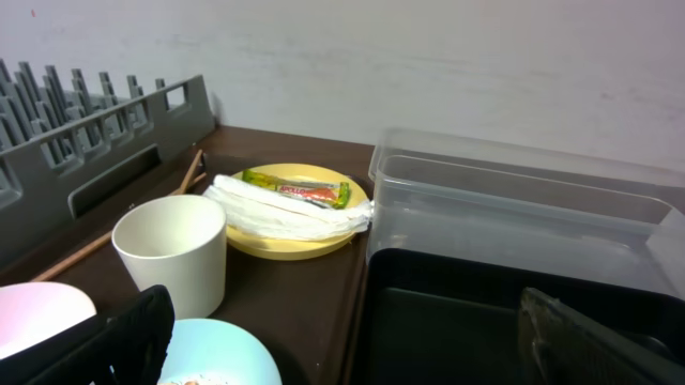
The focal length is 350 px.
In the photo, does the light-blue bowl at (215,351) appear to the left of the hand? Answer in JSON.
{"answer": true}
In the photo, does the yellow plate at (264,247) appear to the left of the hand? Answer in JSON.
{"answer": true}
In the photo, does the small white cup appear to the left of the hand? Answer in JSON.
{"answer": true}
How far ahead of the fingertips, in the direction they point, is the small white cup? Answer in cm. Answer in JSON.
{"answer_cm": 17.3}
